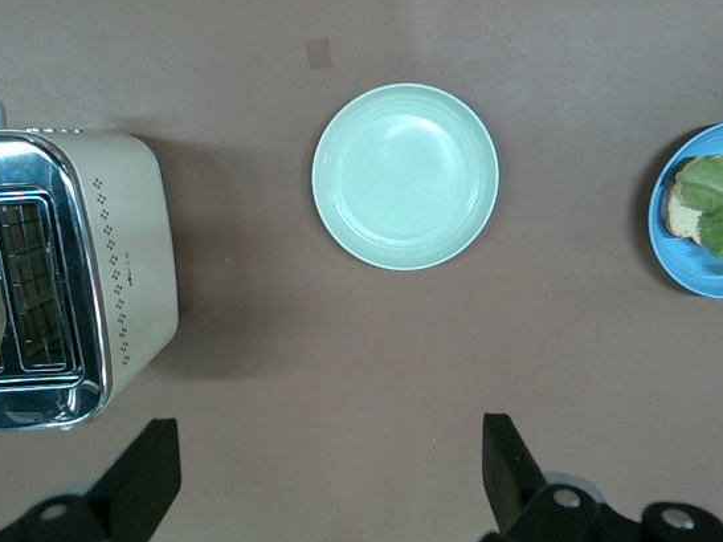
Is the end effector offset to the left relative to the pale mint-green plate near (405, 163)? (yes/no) Yes.
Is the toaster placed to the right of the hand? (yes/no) No.
